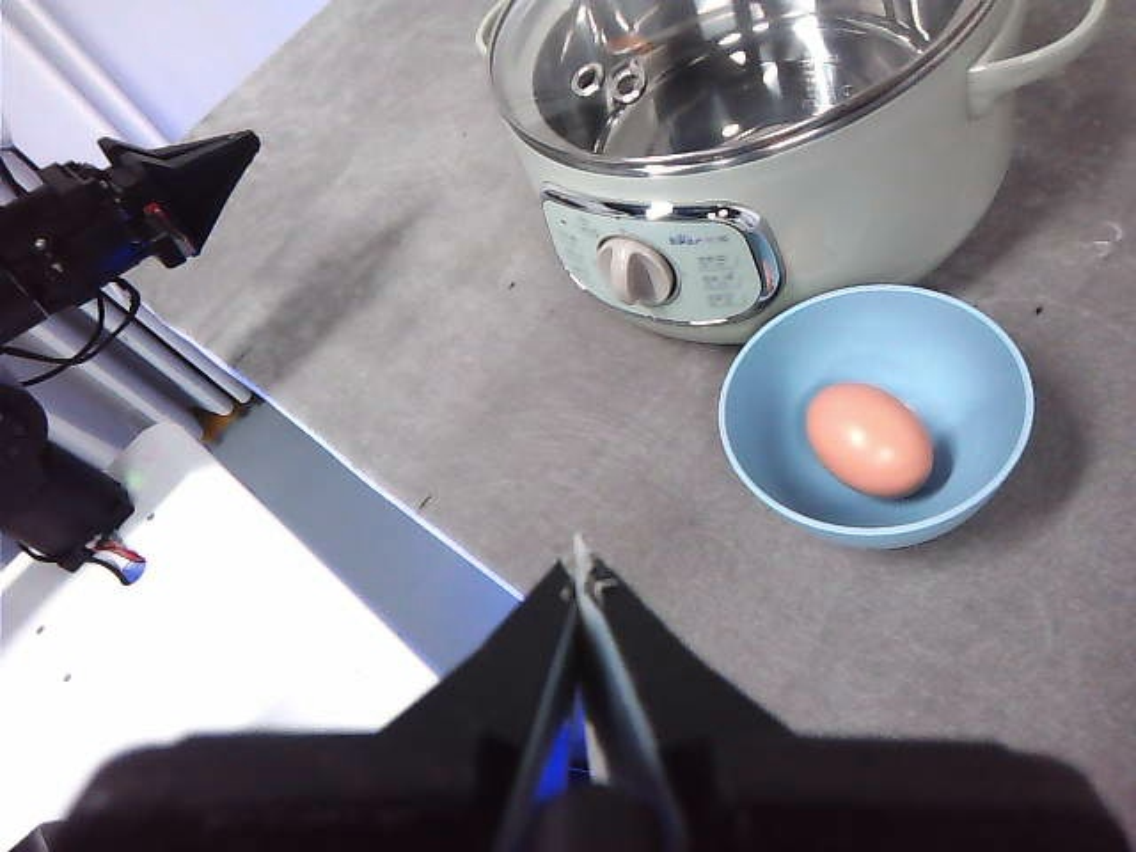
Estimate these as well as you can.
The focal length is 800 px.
real length of the egg (cm): 6
the egg grip opening (cm): 4
the egg distance to camera (cm): 33
